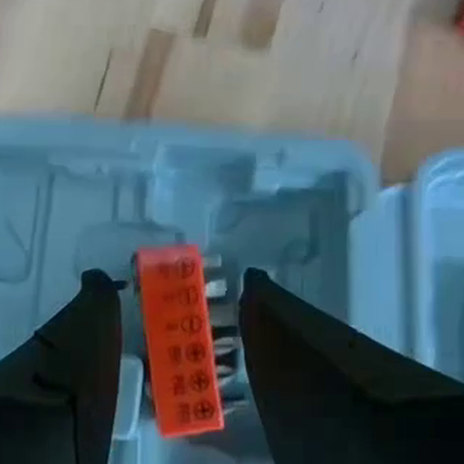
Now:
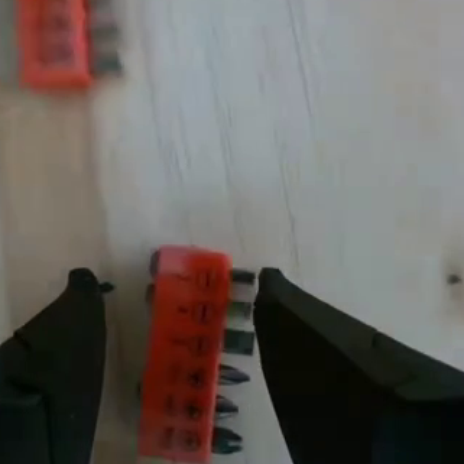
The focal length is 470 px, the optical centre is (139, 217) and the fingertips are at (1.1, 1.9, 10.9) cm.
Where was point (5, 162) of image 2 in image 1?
[411, 68]
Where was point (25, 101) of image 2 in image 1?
[442, 35]
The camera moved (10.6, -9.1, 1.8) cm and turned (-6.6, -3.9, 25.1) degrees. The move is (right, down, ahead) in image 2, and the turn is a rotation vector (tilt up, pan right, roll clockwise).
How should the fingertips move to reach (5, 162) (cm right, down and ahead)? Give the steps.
Same point in image 1: (411, 68)
Lens distortion: small
With the camera's turn undone = (411, 68) rotated by (6.6, 3.9, -25.1) degrees = (361, -121)
Disparity in x = 361 - 5 = 356 px
Pixels from centre = 361 - 139 = 222 px
Depth = (focal length · move right - pixels from centre · move ahead) / disparity = (470 · 10.6 - 222 · 1.8) / 356 = (4982 - 399.6) / 356 = 4582.4 / 356 = 12.9 cm
Right of the camera = (x - centre x) · depth / focal length = (5 - 139) · 12.9 / 470 = -3.7 cm
Down from the camera = (y - centre y) · depth / focal length = (162 - 217) · 12.9 / 470 = -1.5 cm
Offset = (right, down, depth) - fingertips = (-3.7, -1.5, 12.9) - (1.1, 1.9, 10.9) = (-4.8, -3.4, 2.0) cm
Between the fingers? no
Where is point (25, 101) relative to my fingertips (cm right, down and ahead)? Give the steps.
Same point in image 1: (442, 35)
Lens distortion: small
With the camera's turn undone = (442, 35) rotated by (6.6, 3.9, -25.1) degrees = (379, -174)
Disparity in x = 379 - 25 = 354 px
Pixels from centre = 379 - 139 = 240 px
Depth = (focal length · move right - pixels from centre · move ahead) / disparity = (470 · 10.6 - 240 · 1.8) / 354 = (4982 - 432) / 354 = 4550 / 354 = 12.9 cm
Right of the camera = (x - centre x) · depth / focal length = (25 - 139) · 12.9 / 470 = -3.1 cm
Down from the camera = (y - centre y) · depth / focal length = (101 - 217) · 12.9 / 470 = -3.2 cm
Offset = (right, down, depth) - fingertips = (-3.1, -3.2, 12.9) - (1.1, 1.9, 10.9) = (-4.2, -5.1, 2.0) cm
Between the fingers? no
